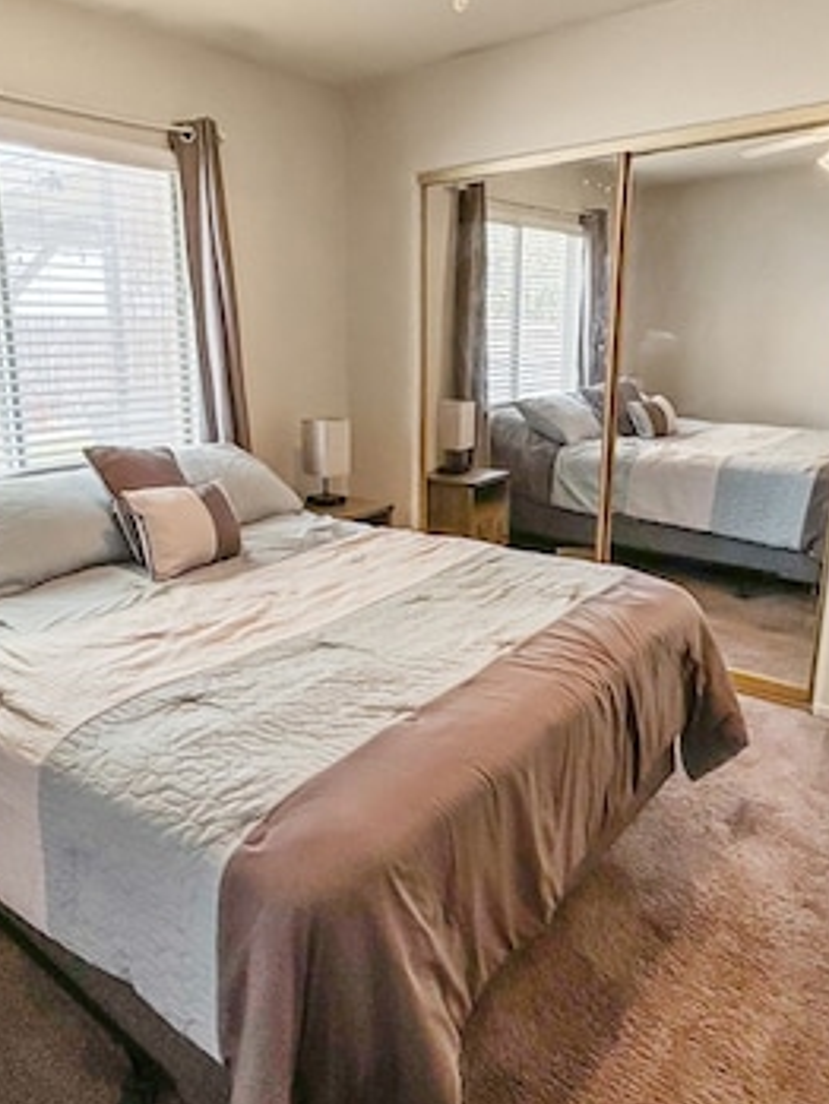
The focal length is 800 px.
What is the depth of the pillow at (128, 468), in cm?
262.3
